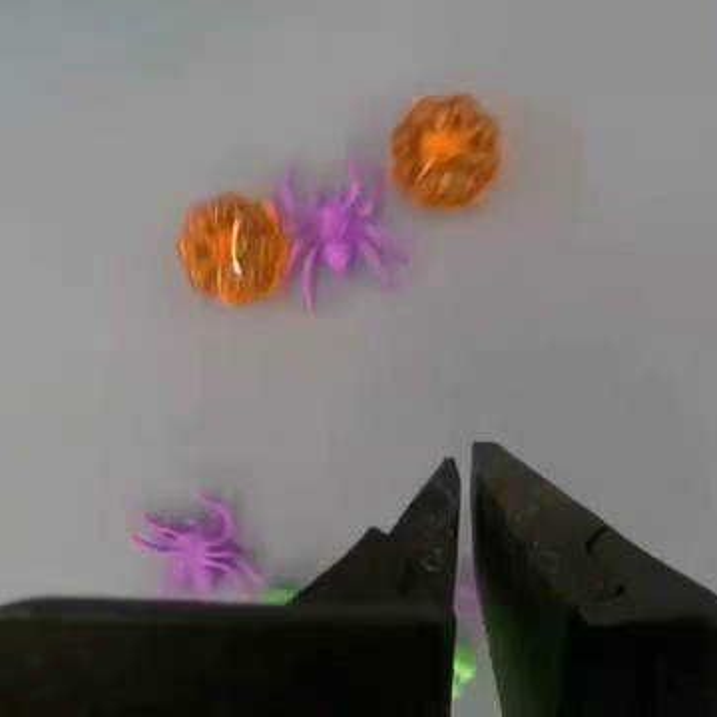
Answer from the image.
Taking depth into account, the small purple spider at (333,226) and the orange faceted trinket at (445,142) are 1.2in apart.
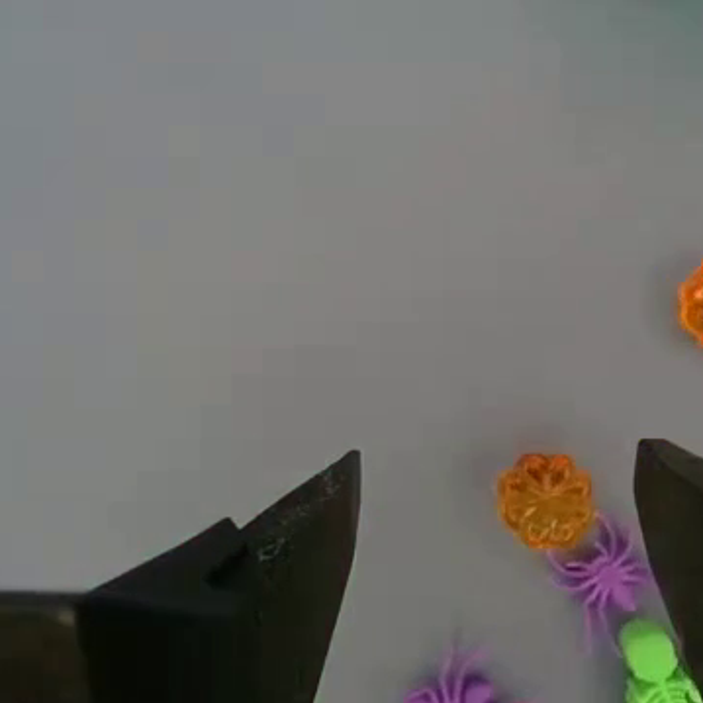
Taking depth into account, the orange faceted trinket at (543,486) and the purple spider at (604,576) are 1.1in apart.
